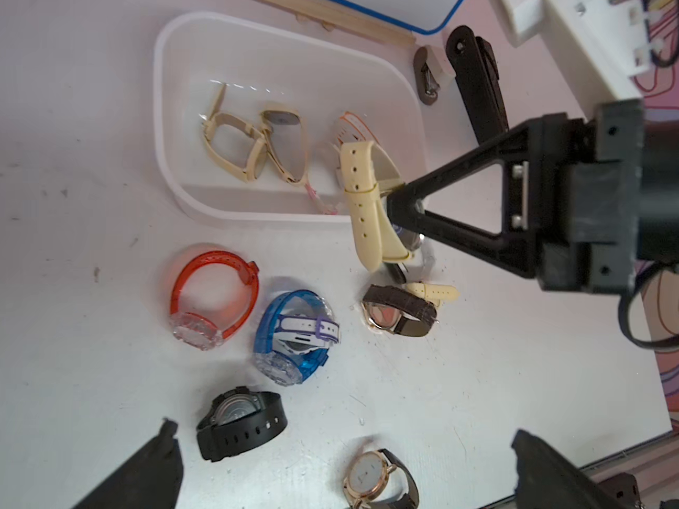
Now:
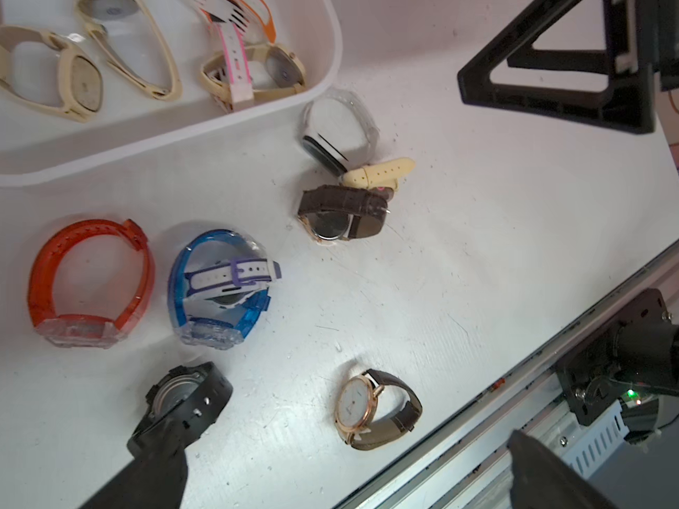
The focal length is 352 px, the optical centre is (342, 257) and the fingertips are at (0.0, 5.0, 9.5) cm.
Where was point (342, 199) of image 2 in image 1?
[405, 301]
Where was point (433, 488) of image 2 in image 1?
out of view
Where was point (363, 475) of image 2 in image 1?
out of view
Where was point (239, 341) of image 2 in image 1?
[298, 382]
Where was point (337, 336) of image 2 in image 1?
[363, 411]
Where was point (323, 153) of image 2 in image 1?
[392, 262]
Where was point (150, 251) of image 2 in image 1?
[258, 289]
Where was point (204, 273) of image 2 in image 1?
[293, 319]
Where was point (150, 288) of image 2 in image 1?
[247, 316]
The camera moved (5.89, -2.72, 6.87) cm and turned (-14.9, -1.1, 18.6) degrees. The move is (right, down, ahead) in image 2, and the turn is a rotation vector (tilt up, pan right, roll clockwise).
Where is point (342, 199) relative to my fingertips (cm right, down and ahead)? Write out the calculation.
In image 1: (405, 301)
Lens distortion: small
Corrected for the turn = (405, 301) rotated by (14.9, 1.1, -18.6) degrees = (408, 187)
Disparity in x = 408 − 342 = 66 px
Pixels from centre = 408 − 342 = 66 px
Depth = (focal length × move right − pixels from centre × move ahead) / disparity = (352 × 5.89 − 66 × 6.87) / 66 = (2073.28 − 453.42) / 66 = 1619.86 / 66 = 24.5 cm
Right of the camera ≈ 0.0 cm
Down from the camera ≈ -3.8 cm
Offset = (right, down, depth) − fingertips = (0.0, -3.8, 24.5) − (0.0, 5.0, 9.5) = (0.0, -8.8, 15.0) cm
Is that point where the fingertips would close? no
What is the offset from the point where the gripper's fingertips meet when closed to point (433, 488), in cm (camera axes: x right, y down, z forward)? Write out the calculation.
In image 1: out of view, so can't triangulate
Estimated depth ≈ 30.4 cm
Right of the camera ≈ 7.8 cm
Down from the camera ≈ 18.7 cm
Offset = (right, down, depth) − fingertips = (7.8, 18.7, 30.4) − (0.0, 5.0, 9.5) = (7.8, 13.7, 20.9) cm
Is that point where the fingertips would close? no
